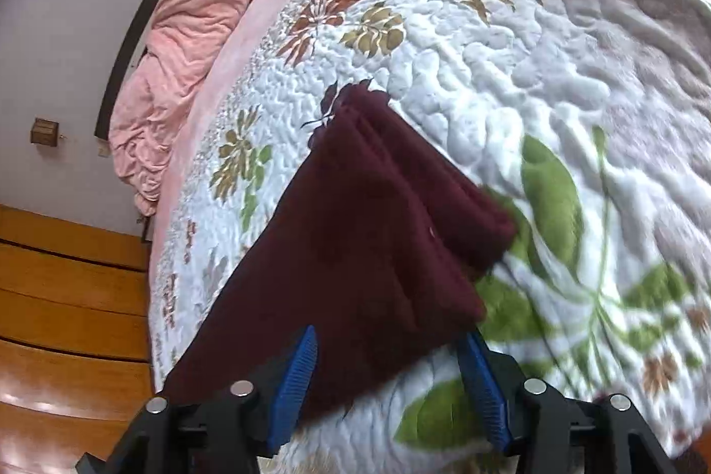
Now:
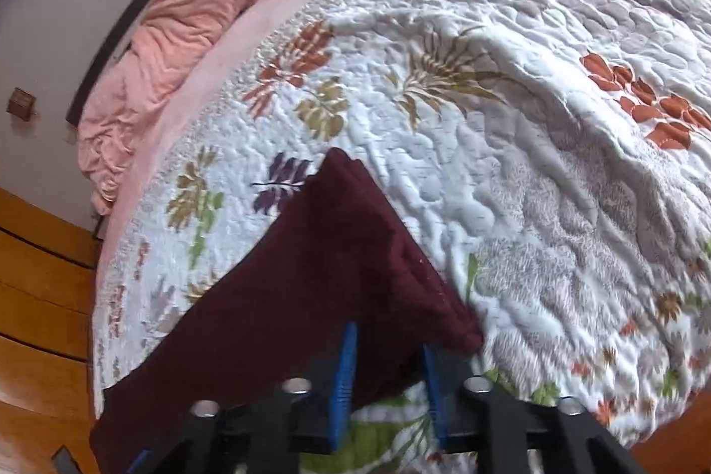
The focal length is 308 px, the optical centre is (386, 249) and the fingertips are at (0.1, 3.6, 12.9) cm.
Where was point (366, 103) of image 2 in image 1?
[423, 12]
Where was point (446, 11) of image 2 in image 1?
out of view
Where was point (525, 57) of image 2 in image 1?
out of view
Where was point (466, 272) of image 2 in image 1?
[592, 143]
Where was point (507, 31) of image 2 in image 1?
out of view
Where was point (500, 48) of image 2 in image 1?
out of view
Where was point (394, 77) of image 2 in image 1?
out of view
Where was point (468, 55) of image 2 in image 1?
out of view
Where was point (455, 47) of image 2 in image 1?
out of view
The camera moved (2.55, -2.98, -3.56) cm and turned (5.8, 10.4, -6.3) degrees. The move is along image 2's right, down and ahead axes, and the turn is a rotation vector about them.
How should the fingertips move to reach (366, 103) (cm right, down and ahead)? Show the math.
Same point in image 1: (423, 12)
Lens distortion: too large to triangulate
Depth by eye: about 21.1 cm
Right of the camera: about -1.5 cm
Down from the camera: about -10.9 cm
Offset = (right, down, depth) - fingertips = (-1.5, -10.9, 21.1) - (0.1, 3.6, 12.9) = (-1.6, -14.5, 8.2) cm
If I closed now, would that point be between the fingertips? no
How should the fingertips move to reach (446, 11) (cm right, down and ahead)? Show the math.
Same point in image 1: out of view, so can't triangulate
Depth by eye: about 18.8 cm
Right of the camera: about 4.8 cm
Down from the camera: about -19.0 cm
Offset = (right, down, depth) - fingertips = (4.8, -19.0, 18.8) - (0.1, 3.6, 12.9) = (4.7, -22.6, 5.9) cm
If I closed now, would that point be between the fingertips? no
